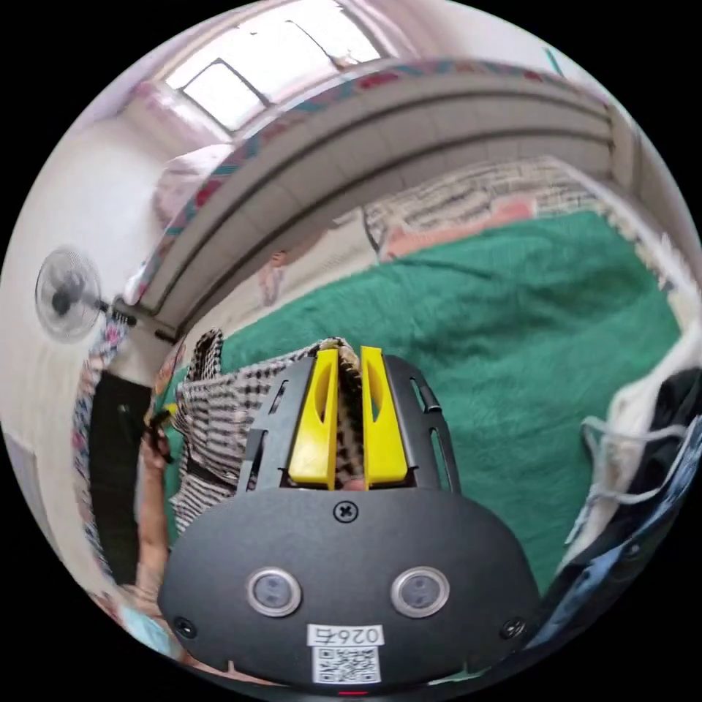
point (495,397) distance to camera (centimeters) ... 20.9
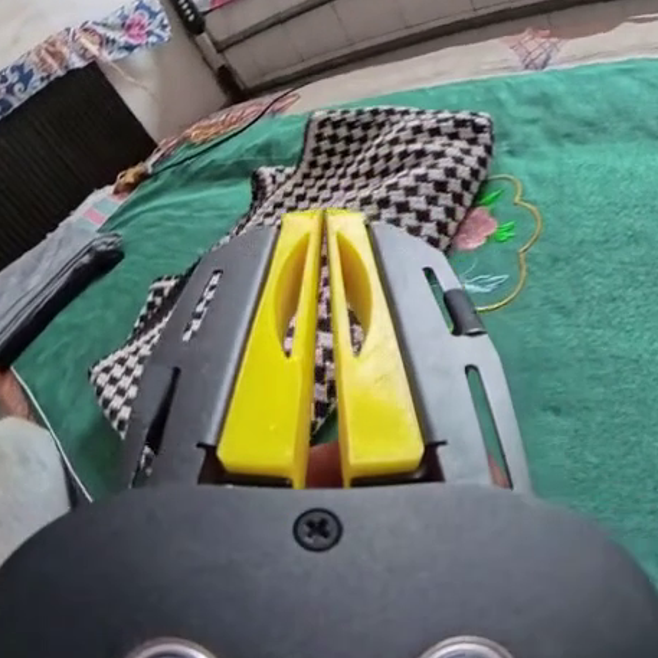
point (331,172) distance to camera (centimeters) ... 62.8
